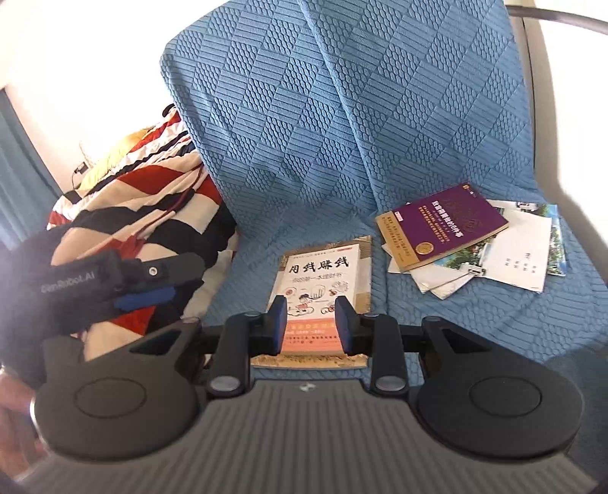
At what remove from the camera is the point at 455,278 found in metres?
0.38

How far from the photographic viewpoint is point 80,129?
1.55 meters

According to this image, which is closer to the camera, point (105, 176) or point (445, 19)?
point (445, 19)

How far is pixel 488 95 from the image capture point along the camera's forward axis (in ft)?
1.22

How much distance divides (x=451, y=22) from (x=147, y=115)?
1.72 meters

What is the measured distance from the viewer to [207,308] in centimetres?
56.0

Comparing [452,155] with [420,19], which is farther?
[452,155]

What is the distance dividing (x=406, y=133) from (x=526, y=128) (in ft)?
0.81

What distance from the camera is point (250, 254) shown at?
642 mm

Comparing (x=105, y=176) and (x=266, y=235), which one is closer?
(x=266, y=235)

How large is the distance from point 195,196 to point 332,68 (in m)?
0.44

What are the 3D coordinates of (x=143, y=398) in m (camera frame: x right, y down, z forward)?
(-0.036, 0.034, 0.046)

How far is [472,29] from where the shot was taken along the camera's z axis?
30.6cm

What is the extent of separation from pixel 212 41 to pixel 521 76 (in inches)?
22.74

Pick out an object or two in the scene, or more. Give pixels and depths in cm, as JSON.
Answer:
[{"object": "white book", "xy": [317, 300], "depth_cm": 45.2}, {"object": "blue sofa seat", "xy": [474, 315], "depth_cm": 33.3}]

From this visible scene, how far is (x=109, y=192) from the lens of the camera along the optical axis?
0.62 m

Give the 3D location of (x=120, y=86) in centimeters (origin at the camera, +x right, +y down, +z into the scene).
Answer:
(-121.3, -98.6, 131.0)

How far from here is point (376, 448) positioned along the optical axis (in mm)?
39
